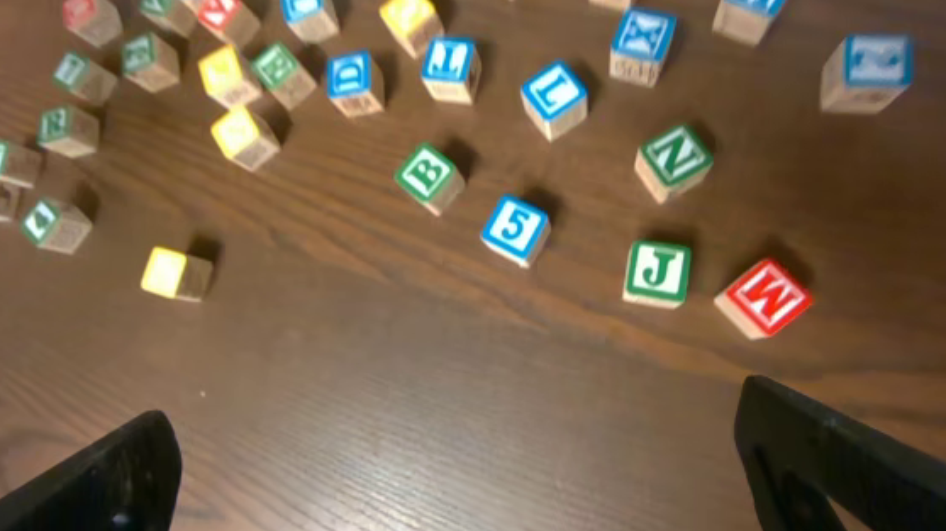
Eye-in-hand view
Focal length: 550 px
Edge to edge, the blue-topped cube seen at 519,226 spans 3.3 cm.
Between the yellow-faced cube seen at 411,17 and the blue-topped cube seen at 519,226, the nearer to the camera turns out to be the blue-topped cube.
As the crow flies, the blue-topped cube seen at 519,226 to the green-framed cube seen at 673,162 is 9.2 cm.
